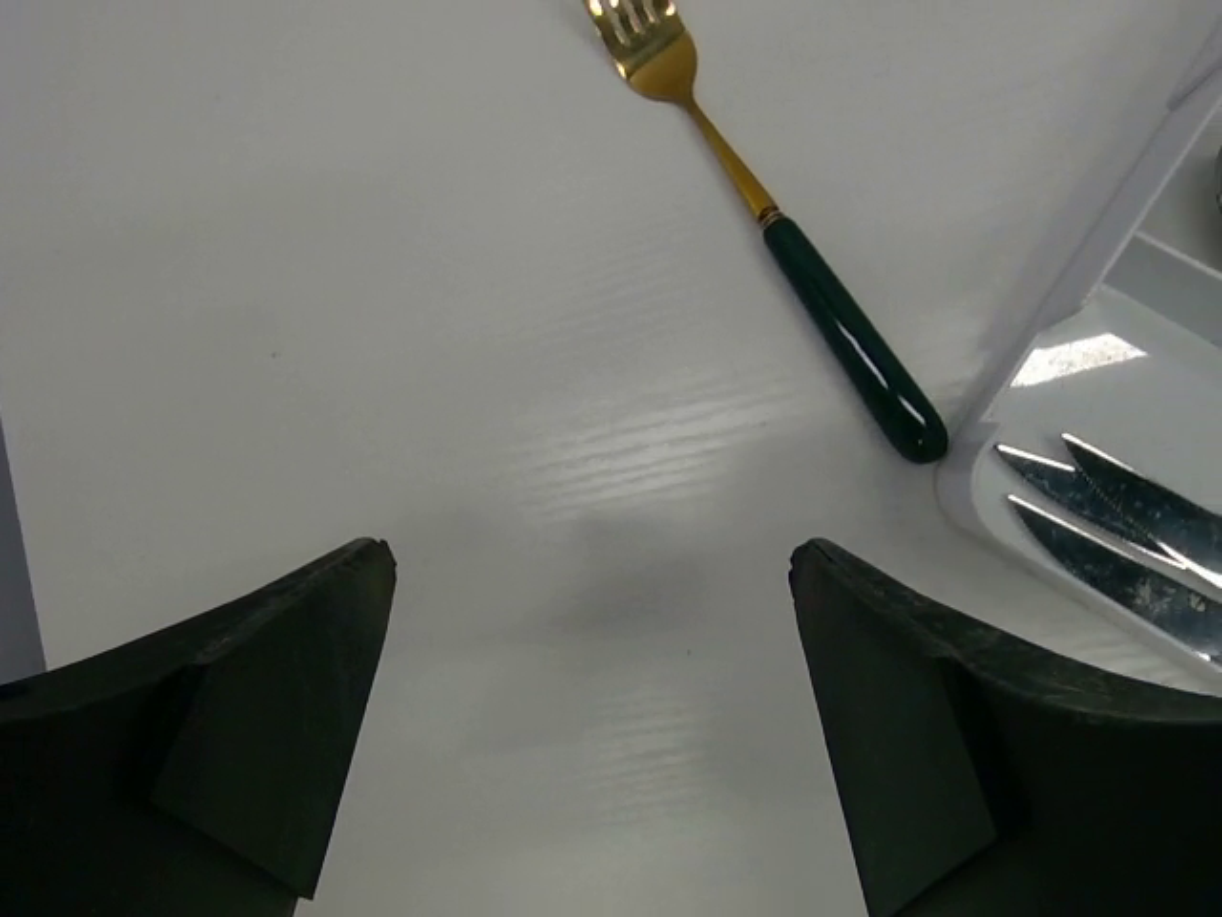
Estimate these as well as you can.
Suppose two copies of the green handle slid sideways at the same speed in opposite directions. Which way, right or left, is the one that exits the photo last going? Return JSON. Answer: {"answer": "left"}
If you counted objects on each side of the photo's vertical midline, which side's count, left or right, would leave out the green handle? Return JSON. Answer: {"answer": "left"}
